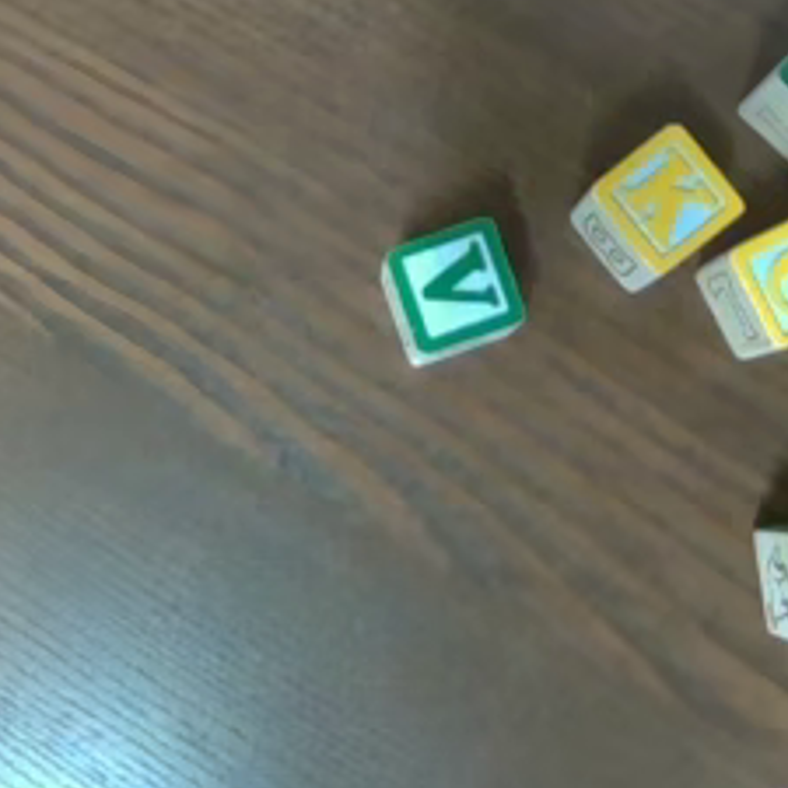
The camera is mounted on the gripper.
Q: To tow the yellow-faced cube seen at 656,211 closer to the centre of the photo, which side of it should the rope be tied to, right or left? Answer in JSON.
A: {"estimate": "left"}
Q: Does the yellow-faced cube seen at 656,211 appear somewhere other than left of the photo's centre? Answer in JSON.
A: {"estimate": "yes"}
